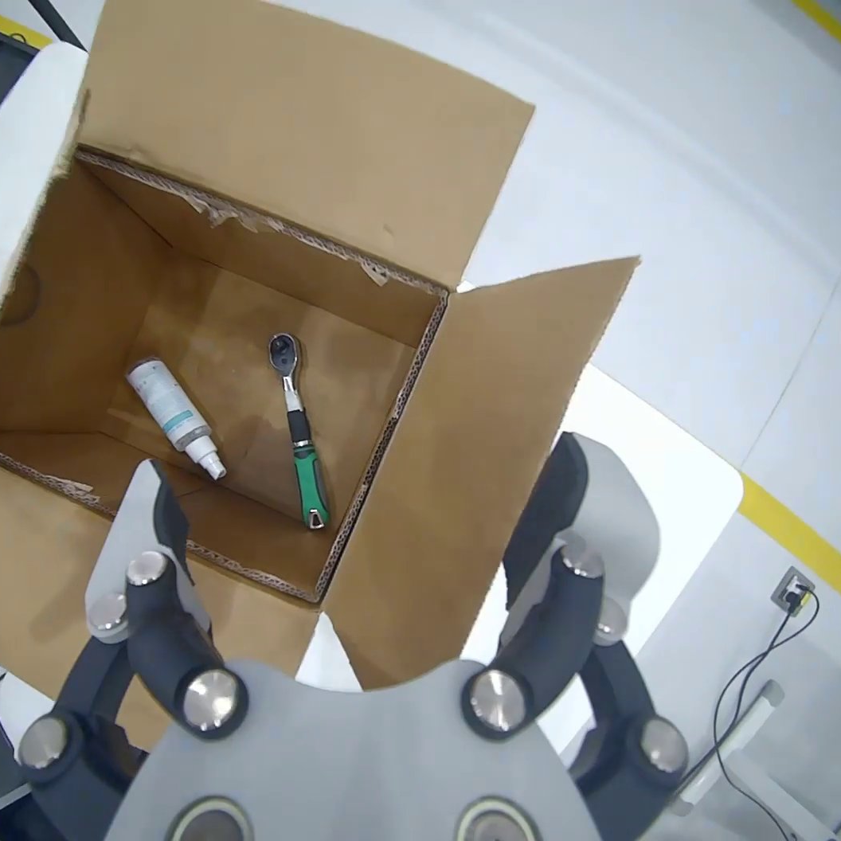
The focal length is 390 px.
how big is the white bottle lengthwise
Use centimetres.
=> 13.7 cm
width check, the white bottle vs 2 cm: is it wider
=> yes
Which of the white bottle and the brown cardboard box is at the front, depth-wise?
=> the brown cardboard box
